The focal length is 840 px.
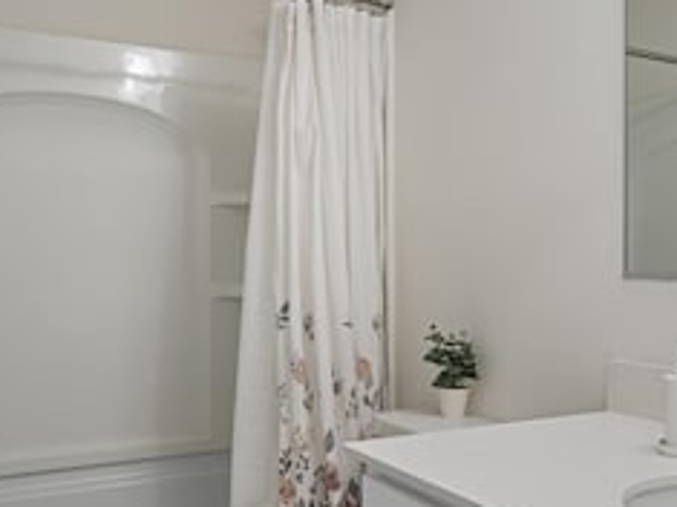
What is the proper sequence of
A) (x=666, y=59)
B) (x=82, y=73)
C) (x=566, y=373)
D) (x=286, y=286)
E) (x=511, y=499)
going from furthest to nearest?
(x=82, y=73), (x=286, y=286), (x=566, y=373), (x=666, y=59), (x=511, y=499)

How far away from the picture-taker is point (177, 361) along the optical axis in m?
2.99

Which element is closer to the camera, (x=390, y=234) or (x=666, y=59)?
(x=666, y=59)

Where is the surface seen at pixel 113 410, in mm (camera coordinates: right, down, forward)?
(-712, 515, 2904)

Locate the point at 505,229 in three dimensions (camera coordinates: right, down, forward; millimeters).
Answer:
(400, -58, 1947)

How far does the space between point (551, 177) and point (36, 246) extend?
5.78 feet

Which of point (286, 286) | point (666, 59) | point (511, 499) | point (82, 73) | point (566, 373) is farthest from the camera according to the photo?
point (82, 73)

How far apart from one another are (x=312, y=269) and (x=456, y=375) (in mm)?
505

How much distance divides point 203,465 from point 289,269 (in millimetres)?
1035

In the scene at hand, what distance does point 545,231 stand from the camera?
1.81 metres

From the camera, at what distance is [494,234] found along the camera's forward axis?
199 centimetres

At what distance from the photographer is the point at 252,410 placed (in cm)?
233

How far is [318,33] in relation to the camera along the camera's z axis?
236 cm

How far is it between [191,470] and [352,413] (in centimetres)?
91

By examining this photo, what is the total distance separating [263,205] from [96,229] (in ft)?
2.65

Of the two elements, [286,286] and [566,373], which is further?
[286,286]

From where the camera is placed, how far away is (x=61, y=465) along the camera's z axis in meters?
2.83

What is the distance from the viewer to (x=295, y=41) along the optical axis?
2.35m

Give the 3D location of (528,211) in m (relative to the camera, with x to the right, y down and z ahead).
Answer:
(0.44, -0.09, 1.86)

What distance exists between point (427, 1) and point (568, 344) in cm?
106

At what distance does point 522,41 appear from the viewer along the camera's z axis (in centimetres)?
188

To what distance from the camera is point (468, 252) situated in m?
2.10

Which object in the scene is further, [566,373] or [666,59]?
[566,373]
